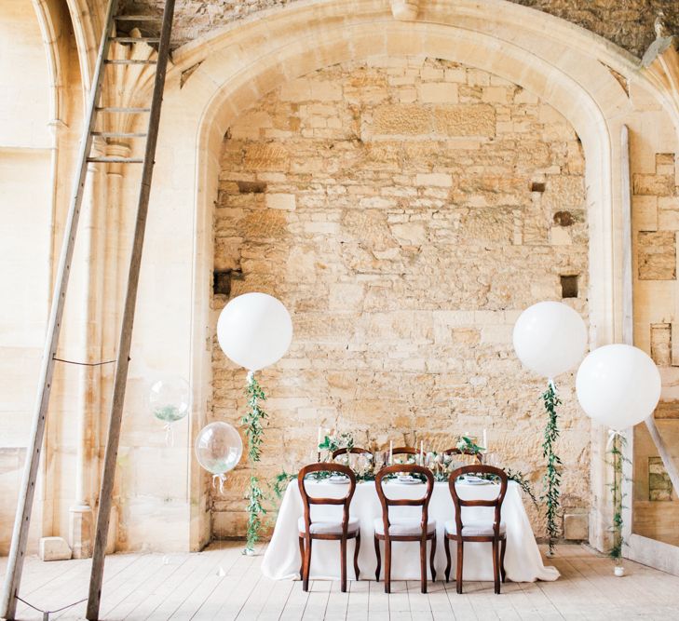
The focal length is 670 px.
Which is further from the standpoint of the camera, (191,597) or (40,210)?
(40,210)

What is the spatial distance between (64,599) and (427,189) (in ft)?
14.2

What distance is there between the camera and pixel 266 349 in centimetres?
491

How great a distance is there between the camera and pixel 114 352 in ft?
18.0

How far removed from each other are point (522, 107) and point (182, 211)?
3.25m

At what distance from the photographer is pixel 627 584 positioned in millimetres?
4598

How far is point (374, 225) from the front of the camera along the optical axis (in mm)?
6156

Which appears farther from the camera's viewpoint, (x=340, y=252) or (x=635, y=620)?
(x=340, y=252)

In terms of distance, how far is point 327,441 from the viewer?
513cm

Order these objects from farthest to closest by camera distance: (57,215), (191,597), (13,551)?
(57,215)
(191,597)
(13,551)

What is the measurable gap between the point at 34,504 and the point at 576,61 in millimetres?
5790

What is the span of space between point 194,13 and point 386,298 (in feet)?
9.74

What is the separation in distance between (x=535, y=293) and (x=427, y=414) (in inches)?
57.4

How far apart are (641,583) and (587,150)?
3.65 meters

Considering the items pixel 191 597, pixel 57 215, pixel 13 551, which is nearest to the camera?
pixel 13 551

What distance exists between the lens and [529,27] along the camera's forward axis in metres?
5.80

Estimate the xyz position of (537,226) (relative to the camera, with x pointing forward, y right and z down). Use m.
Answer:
(6.13, 1.80, -0.76)

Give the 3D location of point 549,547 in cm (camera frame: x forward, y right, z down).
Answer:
(561, 174, 198)

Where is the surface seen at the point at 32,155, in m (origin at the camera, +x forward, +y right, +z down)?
(5.69, -2.59, -1.30)

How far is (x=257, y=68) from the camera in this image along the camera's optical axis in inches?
233

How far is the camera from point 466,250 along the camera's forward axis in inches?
241

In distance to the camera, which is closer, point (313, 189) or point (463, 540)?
point (463, 540)

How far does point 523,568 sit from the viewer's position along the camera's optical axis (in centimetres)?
462
